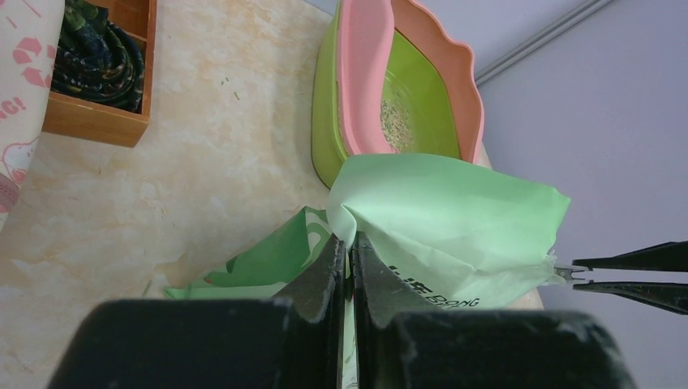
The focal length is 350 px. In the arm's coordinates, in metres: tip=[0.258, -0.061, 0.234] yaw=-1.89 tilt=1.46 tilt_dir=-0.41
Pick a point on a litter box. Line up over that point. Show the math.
Litter box: at (371, 80)
Spot straight below the gripper: (349, 240)
Gap right in the picture ≈ 0.112 m
Gap up in the picture ≈ 0.276 m
Picture right, in the arm's axes = (cos(yaw), sin(yaw)) = (cos(-1.89), sin(-1.89)) = (-0.314, -0.949)
Picture up, in the arm's axes = (-sin(yaw), cos(yaw)) = (0.949, -0.314)
Move = gap right × picture right + gap up × picture up = 0.112 × (-0.314, -0.949) + 0.276 × (0.949, -0.314) = (0.227, -0.193) m
New position = tip + move = (0.258, -0.061) + (0.227, -0.193) = (0.485, -0.254) m
Length of the move = √(0.227² + (-0.193)²) = 0.298 m
Lined up already (within 0.02 m)? 0.298 ≥ 0.02, so no
